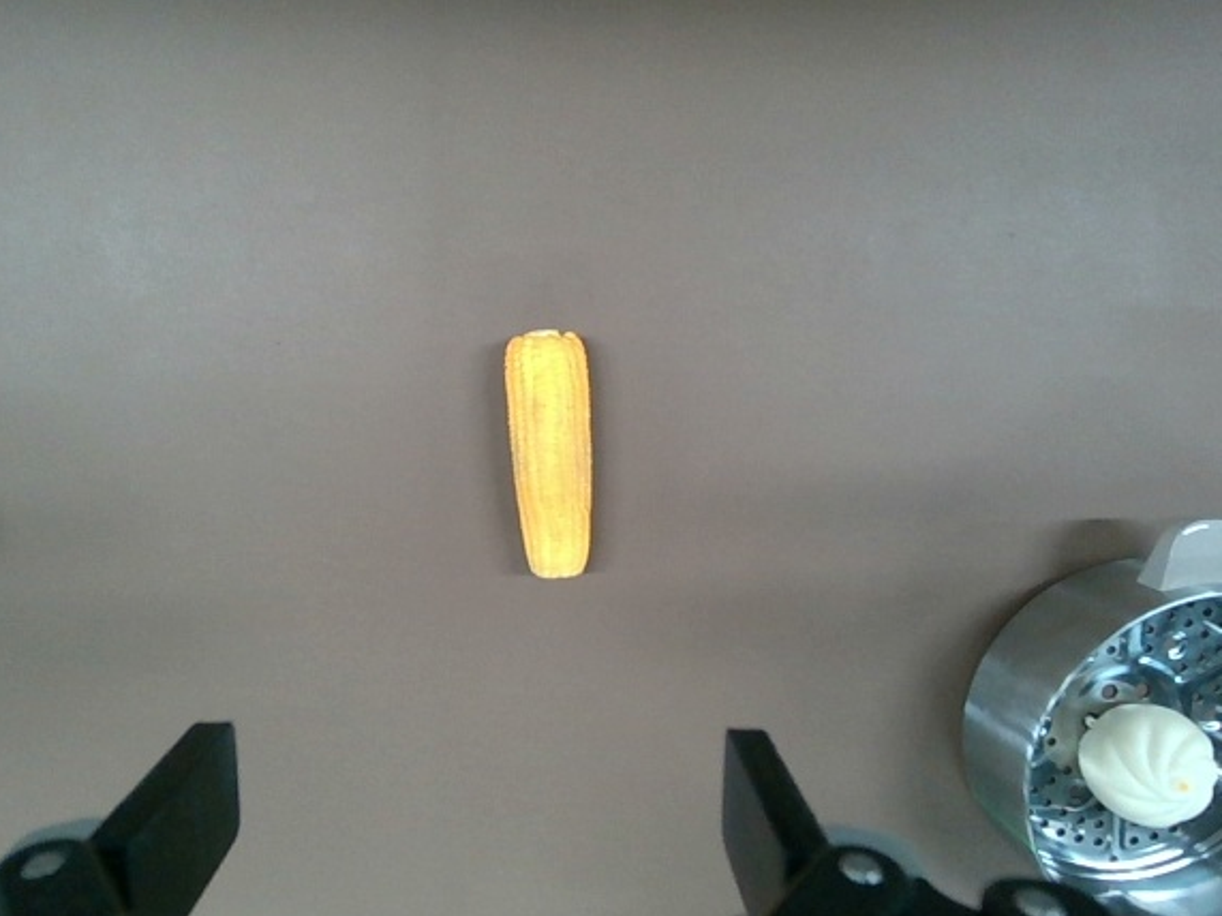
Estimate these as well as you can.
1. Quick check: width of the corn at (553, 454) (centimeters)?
5.3 centimeters
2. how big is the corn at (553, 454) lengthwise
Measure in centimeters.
15.6 centimeters
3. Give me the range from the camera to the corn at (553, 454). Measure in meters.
0.505 meters
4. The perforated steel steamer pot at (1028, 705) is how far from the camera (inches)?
20.1 inches
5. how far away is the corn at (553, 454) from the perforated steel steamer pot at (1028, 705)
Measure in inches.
13.2 inches
